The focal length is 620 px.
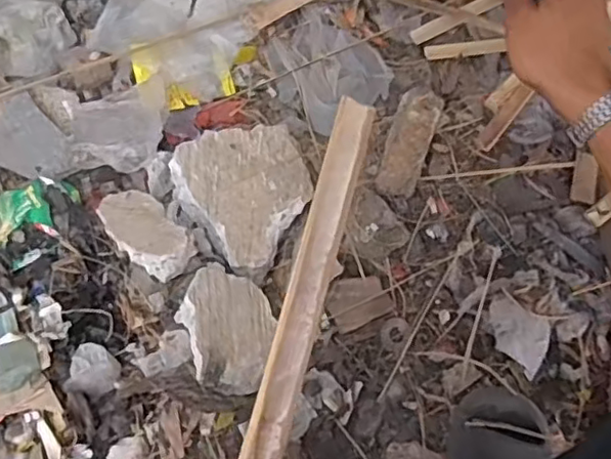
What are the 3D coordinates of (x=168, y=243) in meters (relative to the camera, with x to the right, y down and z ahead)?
(-0.185, 0.019, 0.837)

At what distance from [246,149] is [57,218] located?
11.64 inches

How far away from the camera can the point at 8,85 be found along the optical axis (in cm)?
99.9

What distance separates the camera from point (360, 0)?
3.386ft

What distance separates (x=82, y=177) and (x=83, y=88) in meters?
0.153

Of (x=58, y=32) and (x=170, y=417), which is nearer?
(x=170, y=417)

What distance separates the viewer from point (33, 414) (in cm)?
79.8

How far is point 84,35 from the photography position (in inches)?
40.81

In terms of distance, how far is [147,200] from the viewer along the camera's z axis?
0.891 metres

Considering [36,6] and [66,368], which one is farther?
[36,6]

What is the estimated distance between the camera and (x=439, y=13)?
1007 millimetres

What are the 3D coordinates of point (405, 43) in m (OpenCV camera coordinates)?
(0.161, -0.299, 1.011)

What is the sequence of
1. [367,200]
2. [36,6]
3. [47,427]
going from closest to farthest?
1. [47,427]
2. [367,200]
3. [36,6]

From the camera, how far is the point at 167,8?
0.999m

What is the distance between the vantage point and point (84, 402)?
79.4cm

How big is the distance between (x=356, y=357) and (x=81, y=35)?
701mm

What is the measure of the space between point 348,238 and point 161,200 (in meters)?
0.283

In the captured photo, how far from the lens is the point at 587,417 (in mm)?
795

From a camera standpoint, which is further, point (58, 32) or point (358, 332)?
point (58, 32)

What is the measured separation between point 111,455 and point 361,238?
43.1cm

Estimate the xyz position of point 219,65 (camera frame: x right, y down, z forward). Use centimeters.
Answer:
(-13.8, -26.4, 99.8)

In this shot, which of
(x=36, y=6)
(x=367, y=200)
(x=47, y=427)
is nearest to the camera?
(x=47, y=427)

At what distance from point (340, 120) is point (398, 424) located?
0.489 metres
